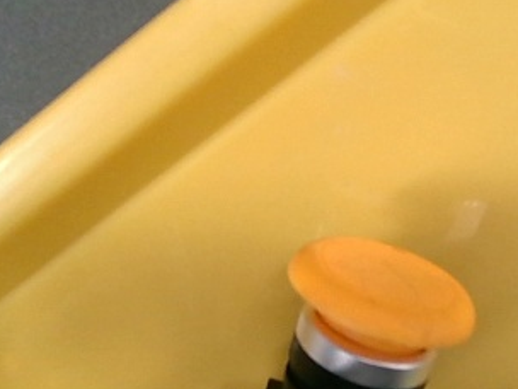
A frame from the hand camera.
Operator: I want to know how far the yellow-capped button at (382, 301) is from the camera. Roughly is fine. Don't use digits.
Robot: Thirteen centimetres
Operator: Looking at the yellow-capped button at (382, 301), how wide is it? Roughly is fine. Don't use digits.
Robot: Four centimetres
